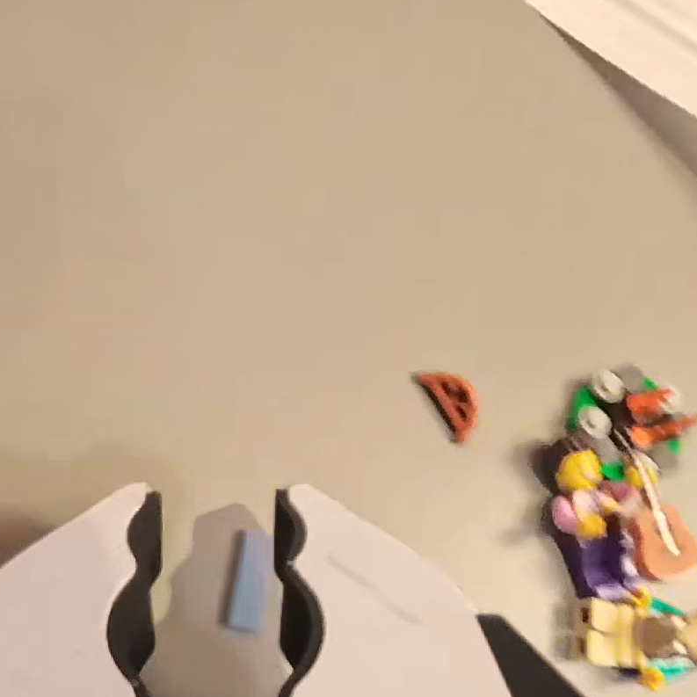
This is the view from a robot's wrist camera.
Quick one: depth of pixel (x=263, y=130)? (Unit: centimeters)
21.4 cm

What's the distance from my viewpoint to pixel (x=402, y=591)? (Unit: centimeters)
9.6 cm

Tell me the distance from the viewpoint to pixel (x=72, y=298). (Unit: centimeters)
17.6 cm

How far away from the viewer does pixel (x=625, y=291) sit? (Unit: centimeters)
23.2 cm

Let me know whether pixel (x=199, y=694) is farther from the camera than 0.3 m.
Nope

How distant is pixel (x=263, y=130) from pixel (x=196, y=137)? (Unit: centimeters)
1.9 cm

